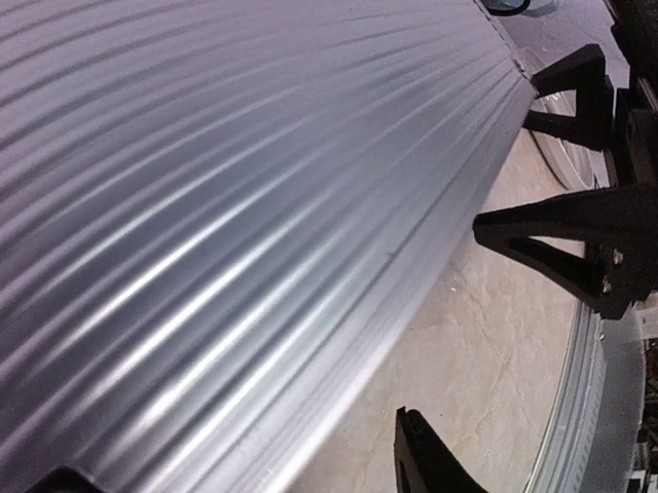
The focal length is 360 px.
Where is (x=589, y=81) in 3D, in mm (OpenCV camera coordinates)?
(141, -90, 148)

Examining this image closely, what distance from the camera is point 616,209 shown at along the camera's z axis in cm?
9.8

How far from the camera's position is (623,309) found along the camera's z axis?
0.12m

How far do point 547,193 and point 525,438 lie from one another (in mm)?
224

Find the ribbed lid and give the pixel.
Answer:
(227, 185)

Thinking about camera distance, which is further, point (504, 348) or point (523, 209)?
point (504, 348)

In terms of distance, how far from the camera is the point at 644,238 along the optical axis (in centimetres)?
9.2

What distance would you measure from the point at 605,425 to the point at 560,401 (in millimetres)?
181

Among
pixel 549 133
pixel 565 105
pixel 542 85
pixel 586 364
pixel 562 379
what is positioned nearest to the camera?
pixel 542 85

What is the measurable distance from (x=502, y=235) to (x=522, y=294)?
0.11 metres

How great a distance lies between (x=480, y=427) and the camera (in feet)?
0.54

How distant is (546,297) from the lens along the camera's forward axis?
0.25m

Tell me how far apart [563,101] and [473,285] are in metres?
0.40

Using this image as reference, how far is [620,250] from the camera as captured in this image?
101mm

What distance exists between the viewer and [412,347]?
5.77 inches

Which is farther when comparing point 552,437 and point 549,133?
point 552,437

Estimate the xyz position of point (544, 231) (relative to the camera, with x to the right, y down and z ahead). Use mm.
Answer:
(82, -6, 123)

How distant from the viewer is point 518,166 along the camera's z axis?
0.886 feet
